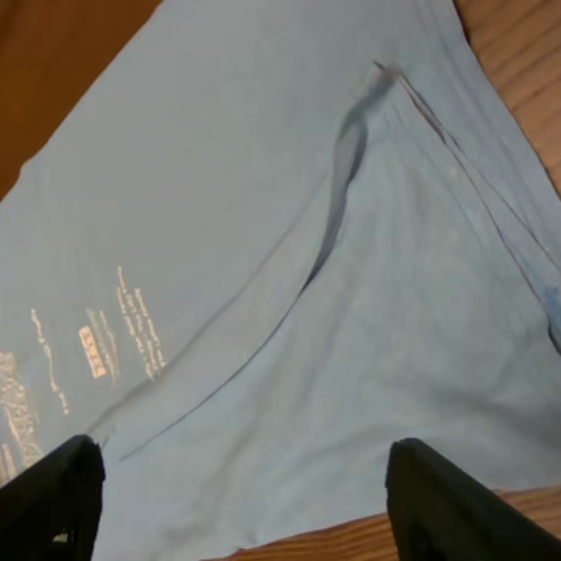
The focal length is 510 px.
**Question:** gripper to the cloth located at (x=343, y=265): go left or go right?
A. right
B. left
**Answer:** A

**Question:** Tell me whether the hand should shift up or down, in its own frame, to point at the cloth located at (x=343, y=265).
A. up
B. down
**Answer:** B

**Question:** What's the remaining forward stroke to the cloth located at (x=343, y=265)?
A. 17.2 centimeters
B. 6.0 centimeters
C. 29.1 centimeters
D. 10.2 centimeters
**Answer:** A

